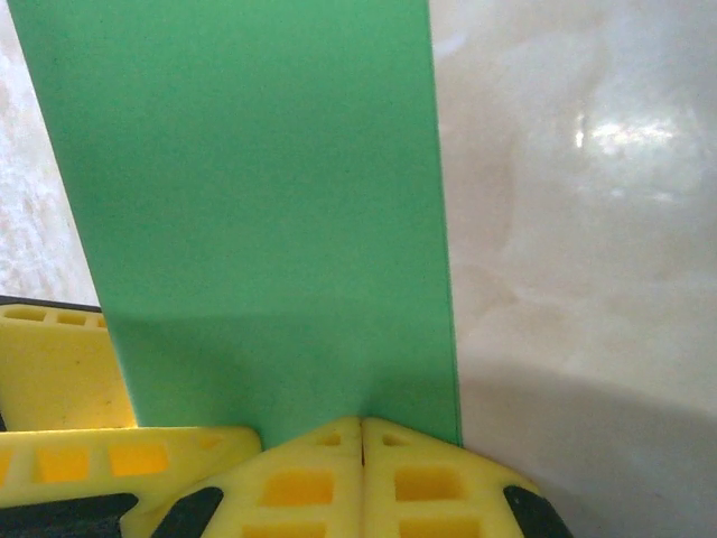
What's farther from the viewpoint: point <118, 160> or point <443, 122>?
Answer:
Point <118, 160>
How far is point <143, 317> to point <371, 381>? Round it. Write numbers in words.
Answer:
Two inches
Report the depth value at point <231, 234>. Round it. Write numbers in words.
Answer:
Three inches
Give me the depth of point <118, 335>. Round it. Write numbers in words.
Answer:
Four inches
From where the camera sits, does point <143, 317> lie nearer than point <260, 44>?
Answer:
No
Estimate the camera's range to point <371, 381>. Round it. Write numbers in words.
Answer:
Three inches
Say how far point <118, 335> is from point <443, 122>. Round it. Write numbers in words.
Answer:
Four inches
